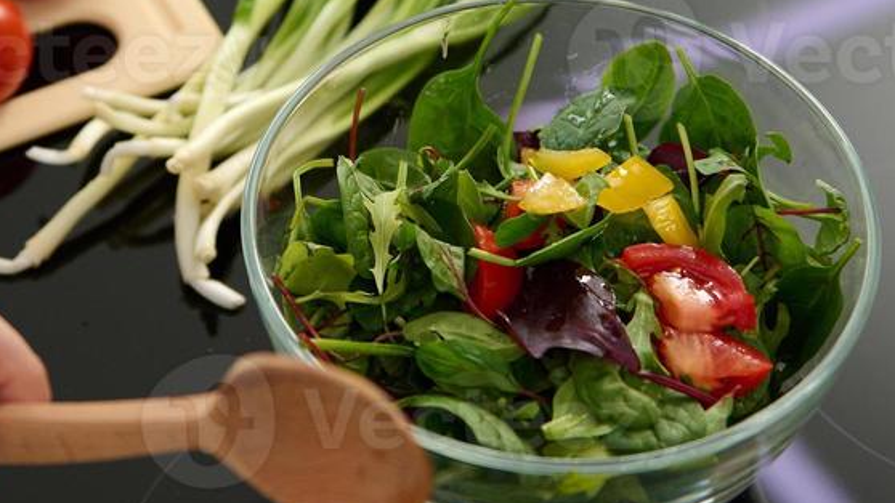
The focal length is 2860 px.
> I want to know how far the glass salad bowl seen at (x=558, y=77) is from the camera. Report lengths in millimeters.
1031 millimeters
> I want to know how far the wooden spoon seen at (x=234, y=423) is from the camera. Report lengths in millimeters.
845 millimeters
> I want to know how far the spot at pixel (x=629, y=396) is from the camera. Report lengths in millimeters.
869 millimeters
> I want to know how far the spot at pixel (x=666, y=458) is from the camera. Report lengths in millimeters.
846 millimeters
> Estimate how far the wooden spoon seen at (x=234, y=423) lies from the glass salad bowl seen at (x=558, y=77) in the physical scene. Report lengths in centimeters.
24.1 centimeters
